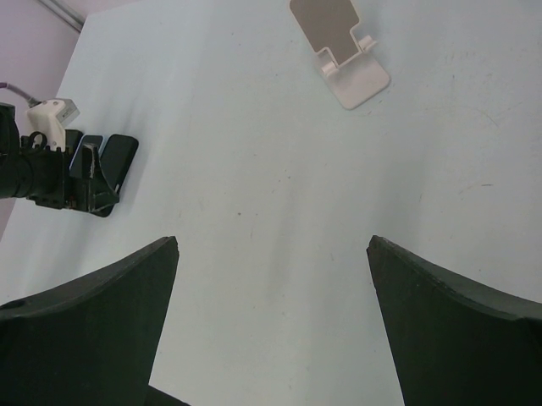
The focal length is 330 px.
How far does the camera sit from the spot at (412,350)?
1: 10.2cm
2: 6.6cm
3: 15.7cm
1
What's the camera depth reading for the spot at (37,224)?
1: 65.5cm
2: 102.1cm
1
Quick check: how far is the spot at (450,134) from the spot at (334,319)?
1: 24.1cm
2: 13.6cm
1
